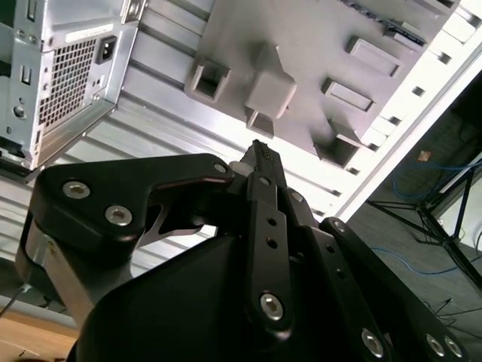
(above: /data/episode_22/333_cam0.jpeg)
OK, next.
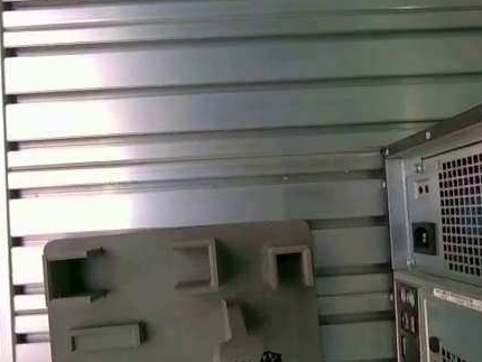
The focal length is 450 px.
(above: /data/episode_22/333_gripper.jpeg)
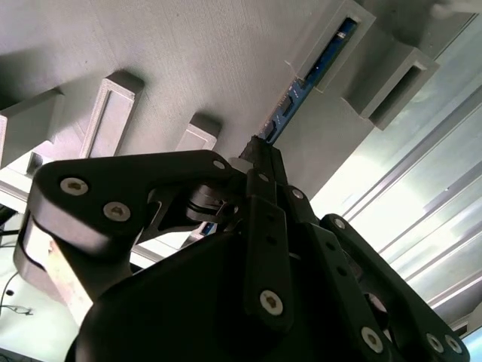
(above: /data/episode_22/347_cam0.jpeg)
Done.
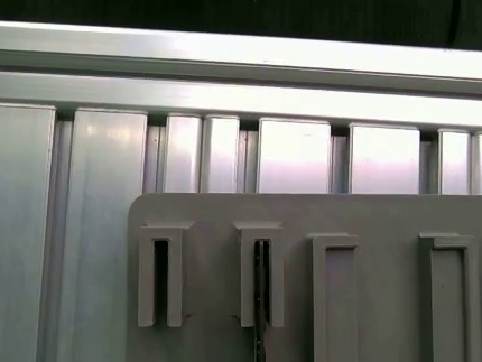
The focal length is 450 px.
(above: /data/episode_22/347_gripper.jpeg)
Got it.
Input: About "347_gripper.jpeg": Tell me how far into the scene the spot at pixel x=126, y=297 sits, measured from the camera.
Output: 17.6 centimetres
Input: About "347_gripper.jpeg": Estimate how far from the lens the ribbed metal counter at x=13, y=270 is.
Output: 17.6 centimetres
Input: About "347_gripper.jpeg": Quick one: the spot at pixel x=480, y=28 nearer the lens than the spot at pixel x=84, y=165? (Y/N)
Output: N
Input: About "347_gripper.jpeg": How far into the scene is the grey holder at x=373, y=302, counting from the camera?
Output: 17.8 centimetres
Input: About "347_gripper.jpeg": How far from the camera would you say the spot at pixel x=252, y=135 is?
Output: 19.4 centimetres
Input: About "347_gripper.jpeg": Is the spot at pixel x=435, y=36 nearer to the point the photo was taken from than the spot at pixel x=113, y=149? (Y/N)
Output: N
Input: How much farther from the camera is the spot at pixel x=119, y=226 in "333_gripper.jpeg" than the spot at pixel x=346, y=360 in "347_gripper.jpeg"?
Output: 19.2 centimetres
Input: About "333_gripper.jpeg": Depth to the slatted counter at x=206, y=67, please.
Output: 37.3 centimetres
